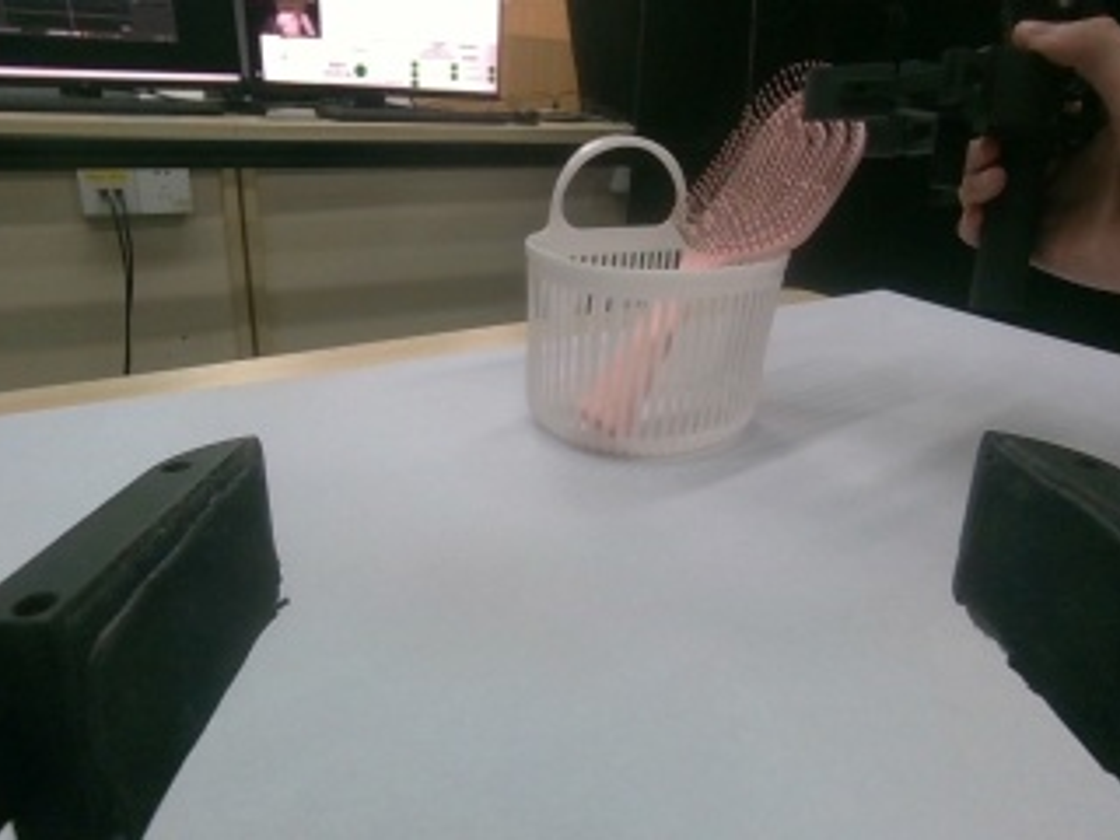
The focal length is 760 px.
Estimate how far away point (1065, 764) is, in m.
0.213
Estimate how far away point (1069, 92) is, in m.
0.318
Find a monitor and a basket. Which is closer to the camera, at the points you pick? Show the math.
Monitor: pixel (365, 50), depth ≈ 170.7 cm
Basket: pixel (649, 320), depth ≈ 33.3 cm
Depths: 33.3 < 170.7
Answer: basket
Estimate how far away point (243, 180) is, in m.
1.380
